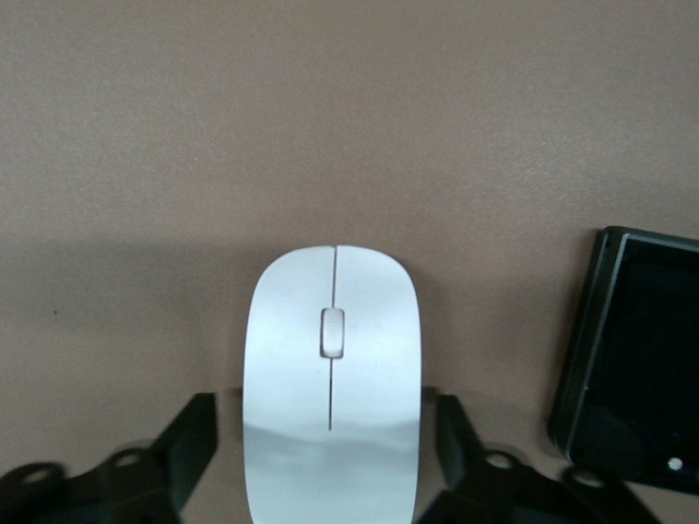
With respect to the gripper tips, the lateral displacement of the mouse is 0.2 inches right.
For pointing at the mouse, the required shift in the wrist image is up.
